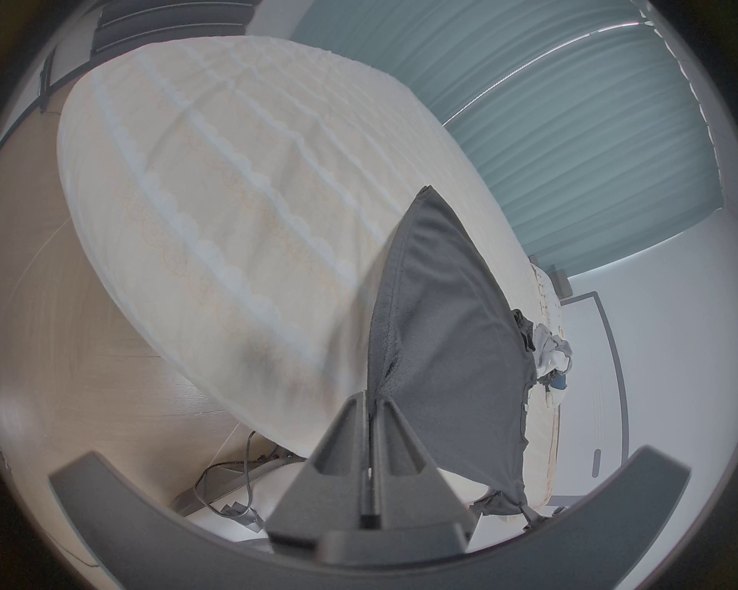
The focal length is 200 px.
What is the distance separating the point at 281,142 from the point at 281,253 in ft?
0.451

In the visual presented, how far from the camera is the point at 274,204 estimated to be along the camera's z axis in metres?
0.154

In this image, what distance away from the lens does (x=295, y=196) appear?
0.170 metres

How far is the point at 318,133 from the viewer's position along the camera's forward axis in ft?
0.703

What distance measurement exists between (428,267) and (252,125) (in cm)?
27.2

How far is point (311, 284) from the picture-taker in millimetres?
160

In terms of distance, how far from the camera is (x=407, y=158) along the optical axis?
1.157ft

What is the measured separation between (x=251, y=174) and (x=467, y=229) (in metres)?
0.450

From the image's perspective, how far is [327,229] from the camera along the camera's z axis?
184 mm

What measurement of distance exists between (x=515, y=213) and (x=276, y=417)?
188.7 centimetres

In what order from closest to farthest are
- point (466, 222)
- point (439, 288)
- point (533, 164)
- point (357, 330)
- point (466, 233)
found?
point (357, 330) < point (439, 288) < point (466, 233) < point (466, 222) < point (533, 164)

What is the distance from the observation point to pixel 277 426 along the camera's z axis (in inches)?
4.89

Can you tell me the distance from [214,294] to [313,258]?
8.2cm

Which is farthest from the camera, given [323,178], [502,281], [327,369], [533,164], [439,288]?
[533,164]

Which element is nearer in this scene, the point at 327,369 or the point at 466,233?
the point at 327,369

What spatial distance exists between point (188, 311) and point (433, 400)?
0.788ft

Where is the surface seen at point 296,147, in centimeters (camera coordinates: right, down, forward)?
(-7.9, -16.5, 18.4)

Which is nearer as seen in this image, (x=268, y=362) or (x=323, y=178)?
(x=268, y=362)

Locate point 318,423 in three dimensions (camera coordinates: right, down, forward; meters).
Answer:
(-0.037, 0.099, 0.136)

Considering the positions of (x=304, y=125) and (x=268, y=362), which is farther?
(x=304, y=125)

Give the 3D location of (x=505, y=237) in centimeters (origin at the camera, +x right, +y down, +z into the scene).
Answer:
(63.8, -26.8, 78.9)

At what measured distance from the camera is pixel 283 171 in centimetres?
16.7

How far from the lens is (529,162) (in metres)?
1.012
